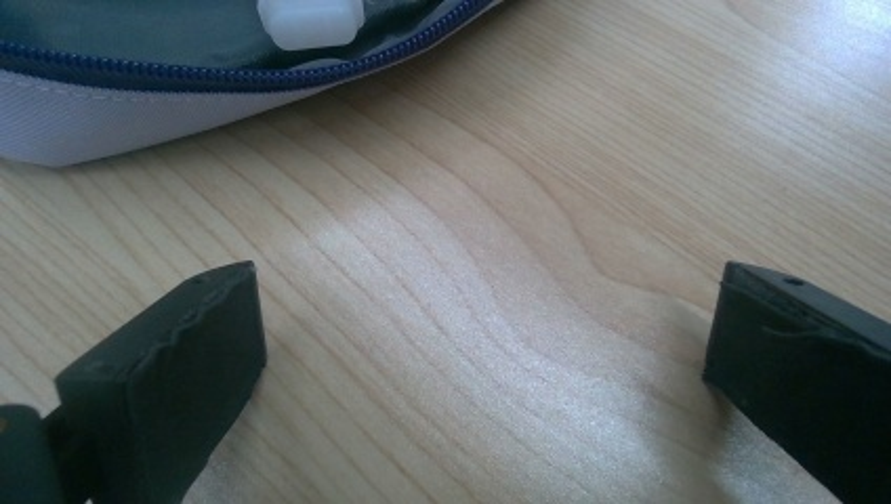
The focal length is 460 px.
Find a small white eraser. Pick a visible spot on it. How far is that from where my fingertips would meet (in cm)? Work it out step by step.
Where the fingertips would meet: pixel (480, 278), depth ≈ 11.2 cm
Small white eraser: pixel (305, 24), depth ≈ 10.7 cm
Forward = object depth − fingertip depth = 10.7 − 11.2 = -0.5 cm
Right of the fingertips ≈ -4.2 cm
Down from the fingertips ≈ -6.0 cm
Total distance = √(forward² + right² + down²) = √((-0.5)² + (-4.2)² + (-6.0)²) = 7.3 cm
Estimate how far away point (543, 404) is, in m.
0.092
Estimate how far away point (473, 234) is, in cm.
10.9
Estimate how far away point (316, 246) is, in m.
0.108
